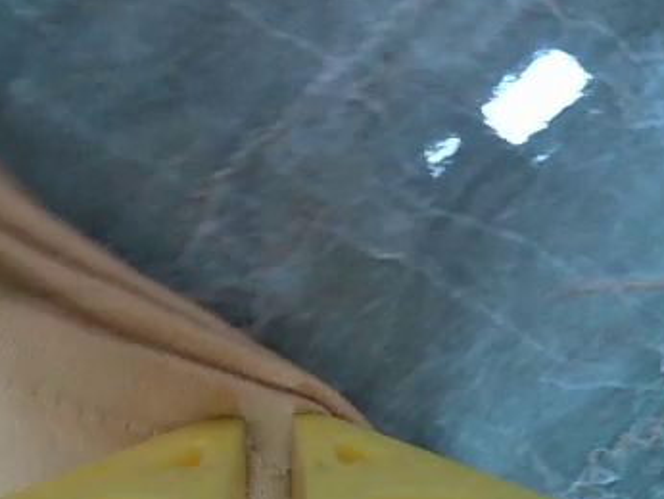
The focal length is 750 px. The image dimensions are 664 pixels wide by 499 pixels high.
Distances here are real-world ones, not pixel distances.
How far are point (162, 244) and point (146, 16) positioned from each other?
0.026 meters

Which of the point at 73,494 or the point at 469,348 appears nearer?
the point at 73,494

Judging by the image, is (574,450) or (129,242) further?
(574,450)

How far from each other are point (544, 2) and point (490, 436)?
5.6 cm

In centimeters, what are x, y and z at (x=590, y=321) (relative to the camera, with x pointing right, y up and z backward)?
(3.2, -0.9, -9.7)

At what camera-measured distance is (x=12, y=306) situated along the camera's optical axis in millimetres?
81

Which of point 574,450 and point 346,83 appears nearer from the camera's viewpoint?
point 346,83

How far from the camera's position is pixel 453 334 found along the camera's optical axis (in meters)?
0.095

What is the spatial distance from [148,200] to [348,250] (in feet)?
0.077

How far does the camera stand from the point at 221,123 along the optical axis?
0.258 ft

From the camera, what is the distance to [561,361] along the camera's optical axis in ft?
0.326

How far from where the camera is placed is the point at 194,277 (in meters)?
0.086

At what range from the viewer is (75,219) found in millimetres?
81

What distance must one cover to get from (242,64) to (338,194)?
0.018 metres

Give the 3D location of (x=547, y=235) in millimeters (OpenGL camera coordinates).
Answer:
(25, 2, -90)

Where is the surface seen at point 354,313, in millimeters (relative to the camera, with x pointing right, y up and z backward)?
(2, -7, -92)

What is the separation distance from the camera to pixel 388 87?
79mm

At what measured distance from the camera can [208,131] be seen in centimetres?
7.9

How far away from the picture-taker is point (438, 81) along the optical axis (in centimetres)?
8.0

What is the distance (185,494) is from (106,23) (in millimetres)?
46

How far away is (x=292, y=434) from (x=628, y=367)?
4.4cm
